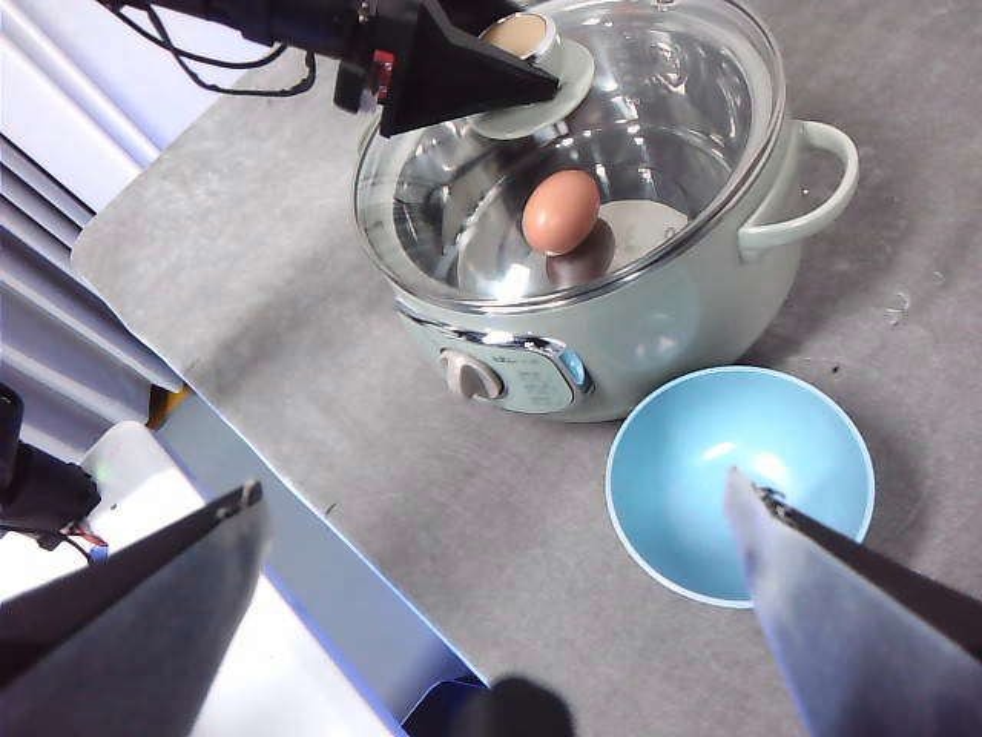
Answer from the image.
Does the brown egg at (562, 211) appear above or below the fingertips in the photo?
above
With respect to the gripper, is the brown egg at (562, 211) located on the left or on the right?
right
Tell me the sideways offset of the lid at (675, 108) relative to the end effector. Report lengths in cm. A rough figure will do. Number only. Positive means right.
+10
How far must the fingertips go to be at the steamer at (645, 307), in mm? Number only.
206
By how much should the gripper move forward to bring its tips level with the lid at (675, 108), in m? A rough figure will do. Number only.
0.31
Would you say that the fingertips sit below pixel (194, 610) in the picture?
no
